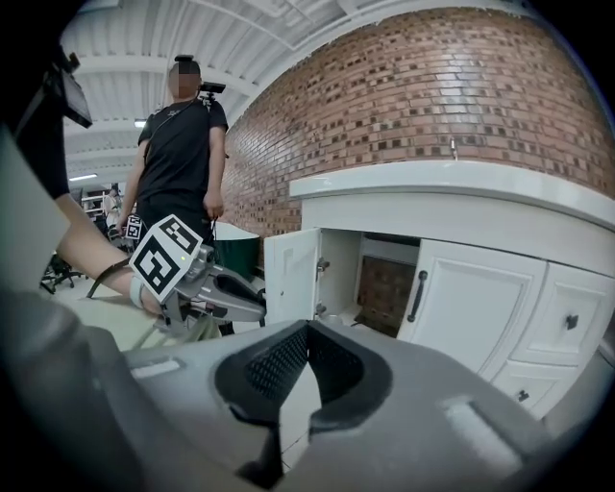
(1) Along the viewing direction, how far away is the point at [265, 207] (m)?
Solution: 1.439 metres
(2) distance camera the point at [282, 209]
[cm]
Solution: 126.1 centimetres
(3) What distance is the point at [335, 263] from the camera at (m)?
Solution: 0.572 metres
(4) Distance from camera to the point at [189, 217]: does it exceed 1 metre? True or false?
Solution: false
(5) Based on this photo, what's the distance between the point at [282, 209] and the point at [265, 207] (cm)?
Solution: 28.2 centimetres
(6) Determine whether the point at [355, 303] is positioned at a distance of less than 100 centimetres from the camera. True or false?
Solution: true
